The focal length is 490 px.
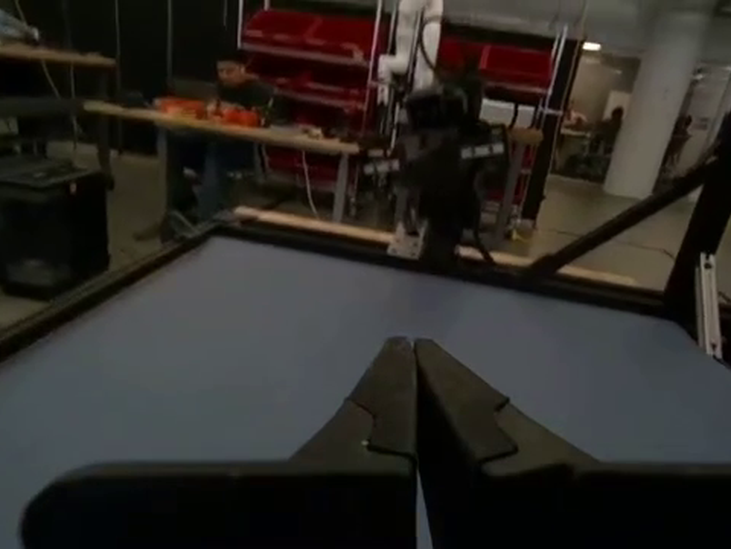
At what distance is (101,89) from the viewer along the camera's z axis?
3808 millimetres

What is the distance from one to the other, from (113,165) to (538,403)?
200.67 inches

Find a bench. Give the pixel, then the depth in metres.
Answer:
(296, 134), 3.017 metres

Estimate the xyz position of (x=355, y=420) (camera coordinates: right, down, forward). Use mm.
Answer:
(-1, 20, 68)

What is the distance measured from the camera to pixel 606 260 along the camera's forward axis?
12.546 ft

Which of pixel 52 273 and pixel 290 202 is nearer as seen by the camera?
pixel 52 273

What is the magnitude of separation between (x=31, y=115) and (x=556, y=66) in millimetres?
3992

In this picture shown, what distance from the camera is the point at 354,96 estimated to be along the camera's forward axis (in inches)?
138.55

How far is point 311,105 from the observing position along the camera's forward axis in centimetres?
355.0

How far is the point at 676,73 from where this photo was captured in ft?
16.319

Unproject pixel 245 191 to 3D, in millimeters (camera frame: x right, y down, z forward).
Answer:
(-894, -621, 3717)

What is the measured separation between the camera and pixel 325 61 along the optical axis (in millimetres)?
3692

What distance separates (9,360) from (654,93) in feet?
19.755

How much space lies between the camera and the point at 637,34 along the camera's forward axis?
496.8 cm

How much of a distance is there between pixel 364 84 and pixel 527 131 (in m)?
1.462

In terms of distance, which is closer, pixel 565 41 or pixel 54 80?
pixel 54 80

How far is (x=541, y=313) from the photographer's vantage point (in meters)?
0.686

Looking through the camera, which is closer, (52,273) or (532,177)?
(52,273)
